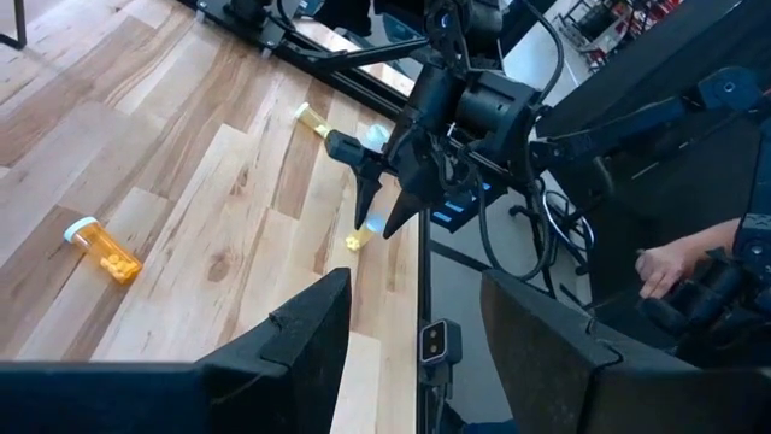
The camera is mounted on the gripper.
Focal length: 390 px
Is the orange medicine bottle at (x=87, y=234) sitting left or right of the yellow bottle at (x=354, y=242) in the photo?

left

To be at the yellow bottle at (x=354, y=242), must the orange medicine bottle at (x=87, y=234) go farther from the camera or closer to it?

farther

